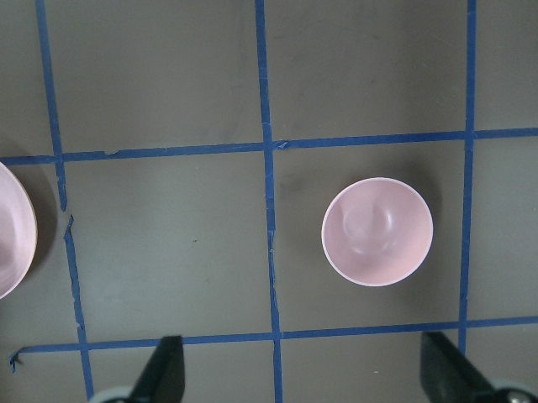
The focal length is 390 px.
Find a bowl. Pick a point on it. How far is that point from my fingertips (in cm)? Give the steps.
Where the fingertips would meet: pixel (299, 343), depth: about 16.0 cm
Bowl: pixel (378, 224), depth: about 46.2 cm
Forward = object depth - fingertip depth = 46.2 - 16.0 = 30.2 cm
Right of the fingertips: about 11.6 cm
Down from the fingertips: about -3.2 cm
Straight-line distance = sqrt(forward^2 + right^2 + down^2) = sqrt(30.2^2 + 11.6^2 + (-3.2)^2) = 32.5 cm
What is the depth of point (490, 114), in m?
0.446
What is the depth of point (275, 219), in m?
0.464
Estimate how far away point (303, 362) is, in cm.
49.7
